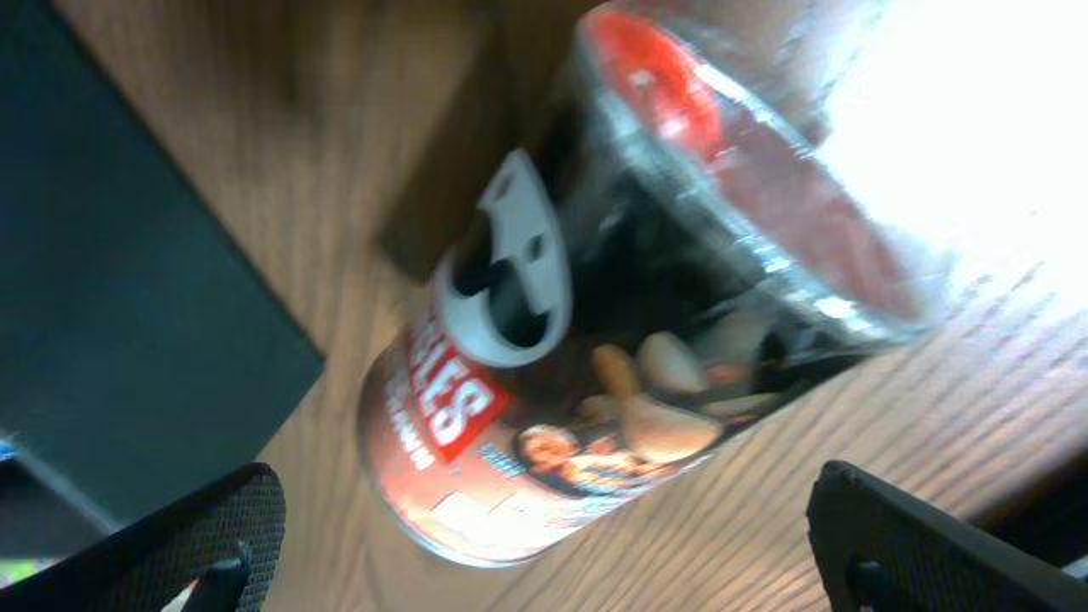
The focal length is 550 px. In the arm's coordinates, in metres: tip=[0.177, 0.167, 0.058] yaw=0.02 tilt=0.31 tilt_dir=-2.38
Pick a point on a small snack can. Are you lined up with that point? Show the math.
Small snack can: pixel (674, 279)
Going straight down, the gripper lands at: (546, 475)
Offset right in the picture ≈ 0.017 m
Offset up in the picture ≈ 0.045 m
Picture right, in the arm's axes = (cos(yaw), sin(yaw)) = (cos(0.02), sin(0.02)) = (1.000, 0.020)
Picture up, in the arm's axes = (-sin(yaw), cos(yaw)) = (-0.020, 1.000)
Move = offset right · picture right + offset up · picture up = 0.017 · (1.000, 0.020) + 0.045 · (-0.020, 1.000) = (0.016, 0.045) m
Goal = tip + move = (0.177, 0.167) + (0.016, 0.045) = (0.193, 0.212) m
Distance to move = √(0.016² + 0.045²) = 0.048 m
Lined up (within 0.02 m)? 0.048 ≥ 0.02, so no
